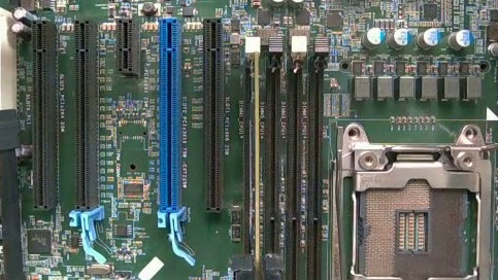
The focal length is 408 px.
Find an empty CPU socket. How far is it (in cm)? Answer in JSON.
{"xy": [414, 229], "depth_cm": 19.4}
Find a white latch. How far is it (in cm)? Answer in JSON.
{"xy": [252, 42], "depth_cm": 17.7}
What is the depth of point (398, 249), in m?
0.193
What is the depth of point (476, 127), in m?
0.194
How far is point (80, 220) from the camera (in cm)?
18.6
